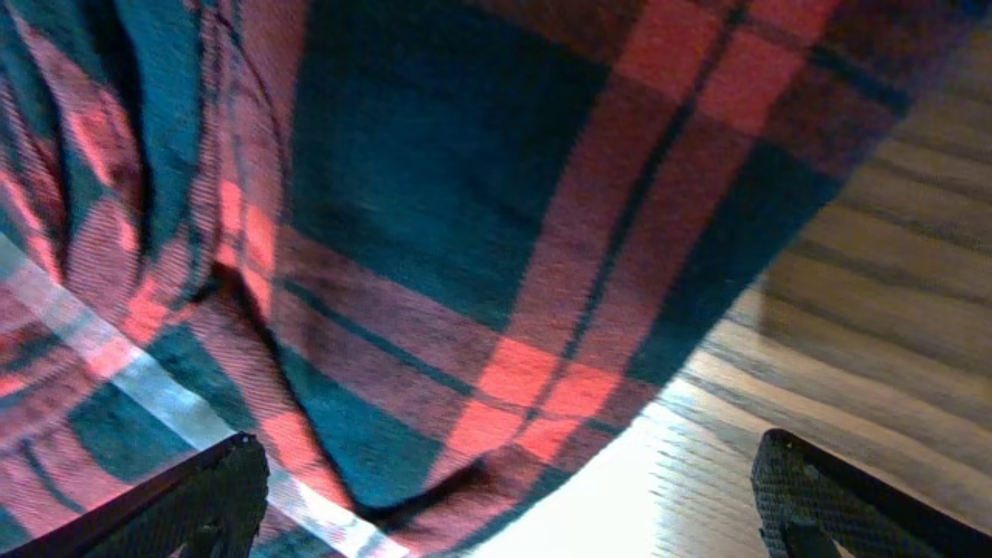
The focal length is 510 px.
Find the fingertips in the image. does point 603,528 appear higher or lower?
lower
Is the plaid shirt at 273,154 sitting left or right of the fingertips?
left
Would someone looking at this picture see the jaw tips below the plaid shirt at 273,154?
yes
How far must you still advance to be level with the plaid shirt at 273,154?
62 millimeters
